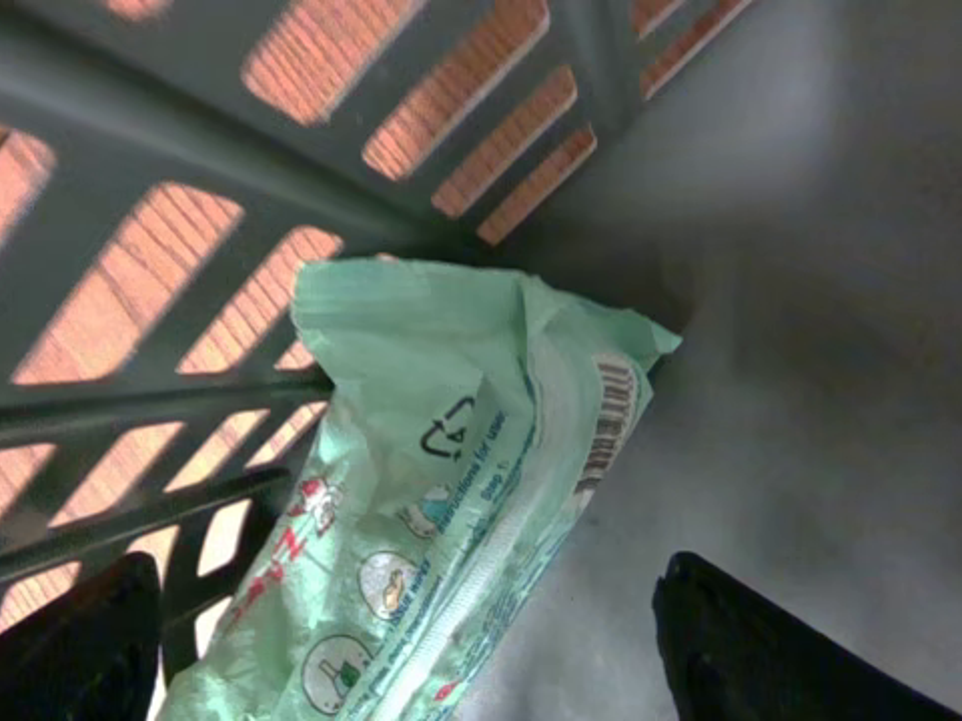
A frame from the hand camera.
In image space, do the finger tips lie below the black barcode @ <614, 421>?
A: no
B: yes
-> B: yes
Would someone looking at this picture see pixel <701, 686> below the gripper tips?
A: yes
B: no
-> A: yes
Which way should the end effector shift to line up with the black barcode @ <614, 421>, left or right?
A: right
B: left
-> A: right
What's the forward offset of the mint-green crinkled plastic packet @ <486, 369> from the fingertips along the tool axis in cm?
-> 1.3cm
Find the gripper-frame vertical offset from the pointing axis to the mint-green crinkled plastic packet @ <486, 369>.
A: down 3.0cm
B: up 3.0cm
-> B: up 3.0cm
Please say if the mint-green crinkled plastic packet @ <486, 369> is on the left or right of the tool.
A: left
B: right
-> B: right
